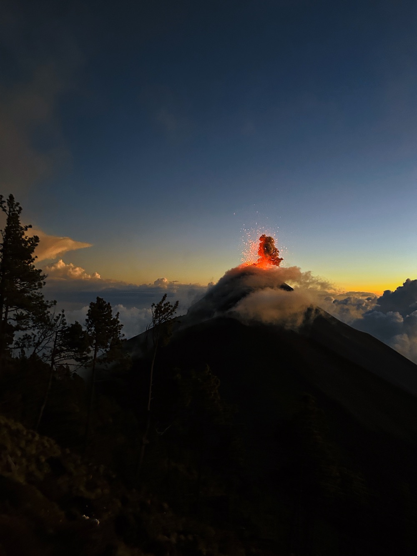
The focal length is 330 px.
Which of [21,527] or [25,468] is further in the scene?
[25,468]

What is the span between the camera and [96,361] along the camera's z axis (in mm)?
30859

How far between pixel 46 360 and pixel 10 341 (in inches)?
143

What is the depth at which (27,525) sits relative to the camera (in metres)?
8.25

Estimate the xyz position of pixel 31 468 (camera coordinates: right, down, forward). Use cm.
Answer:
(-727, 785, 1366)

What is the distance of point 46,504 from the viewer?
1034 centimetres

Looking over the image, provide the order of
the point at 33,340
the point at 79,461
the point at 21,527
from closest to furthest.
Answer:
1. the point at 21,527
2. the point at 79,461
3. the point at 33,340

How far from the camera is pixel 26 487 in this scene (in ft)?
34.1

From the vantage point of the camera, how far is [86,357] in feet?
105

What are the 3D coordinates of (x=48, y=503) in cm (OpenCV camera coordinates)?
(-512, 723, 1066)

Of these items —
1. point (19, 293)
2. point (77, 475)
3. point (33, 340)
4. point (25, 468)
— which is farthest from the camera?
point (33, 340)

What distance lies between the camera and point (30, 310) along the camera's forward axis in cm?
2567

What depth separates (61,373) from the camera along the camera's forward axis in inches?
1244

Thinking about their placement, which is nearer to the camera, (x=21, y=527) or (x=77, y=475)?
(x=21, y=527)

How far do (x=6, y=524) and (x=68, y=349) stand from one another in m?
24.9

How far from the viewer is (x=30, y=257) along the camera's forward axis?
2569 cm

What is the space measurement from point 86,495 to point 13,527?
6.44m

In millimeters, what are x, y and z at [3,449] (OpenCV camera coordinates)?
(-8298, 6922, 13438)

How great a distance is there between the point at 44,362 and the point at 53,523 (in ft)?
78.6

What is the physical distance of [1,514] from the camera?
27.1ft

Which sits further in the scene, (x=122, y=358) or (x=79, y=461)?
(x=122, y=358)

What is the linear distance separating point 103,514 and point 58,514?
139 inches

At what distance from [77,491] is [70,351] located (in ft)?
63.2
